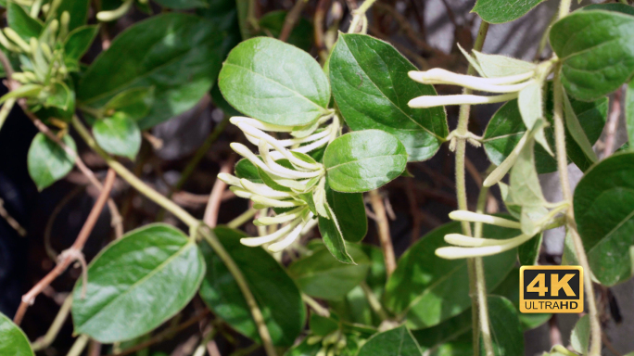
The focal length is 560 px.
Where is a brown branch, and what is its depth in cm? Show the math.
Location: (69, 252)
Endpoints: (17, 323), (115, 174)
Span in the image = sqrt((115 - 17)**2 + (323 - 174)**2) = 178 px
Actual span ~ 5.2 cm
Depth = focal length * actual span / span in the image = 560 * 5.2 / 178 = 16.4 cm
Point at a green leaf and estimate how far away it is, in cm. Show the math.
Location: (157, 65)
Endpoints: (77, 91), (227, 43)
Span in the image = sqrt((227 - 77)**2 + (91 - 43)**2) = 157 px
Actual span ~ 5.2 cm
Depth = focal length * actual span / span in the image = 560 * 5.2 / 157 = 18.5 cm
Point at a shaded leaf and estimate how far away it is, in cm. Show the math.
Location: (137, 284)
Endpoints: (75, 331), (193, 243)
Span in the image = sqrt((193 - 75)**2 + (331 - 243)**2) = 147 px
Actual span ~ 4.2 cm
Depth = focal length * actual span / span in the image = 560 * 4.2 / 147 = 16.0 cm
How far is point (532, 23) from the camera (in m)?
0.17
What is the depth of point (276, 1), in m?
0.22
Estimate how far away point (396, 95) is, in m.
0.11
